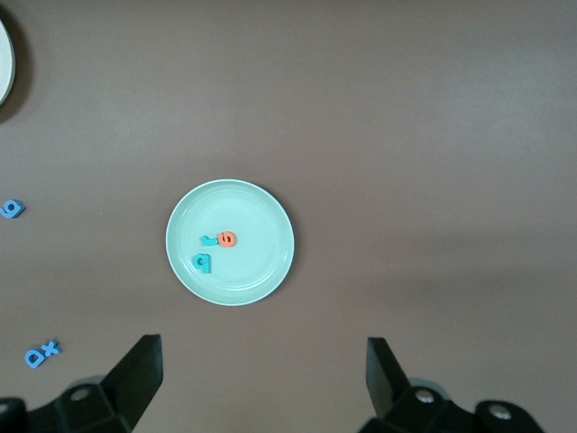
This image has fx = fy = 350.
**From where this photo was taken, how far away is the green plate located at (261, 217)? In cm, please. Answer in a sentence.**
The distance between the lens and the green plate located at (261, 217) is 54.5 centimeters.

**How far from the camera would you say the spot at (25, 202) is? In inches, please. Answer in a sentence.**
The estimated depth of the spot at (25, 202) from the camera is 22.2 inches.

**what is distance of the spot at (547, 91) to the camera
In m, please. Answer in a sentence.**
The depth of the spot at (547, 91) is 0.506 meters.

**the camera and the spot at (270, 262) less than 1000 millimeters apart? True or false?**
True.

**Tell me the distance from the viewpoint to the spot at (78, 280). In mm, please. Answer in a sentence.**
The spot at (78, 280) lies at roughly 580 millimeters from the camera.

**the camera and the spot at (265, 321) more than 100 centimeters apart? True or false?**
False.

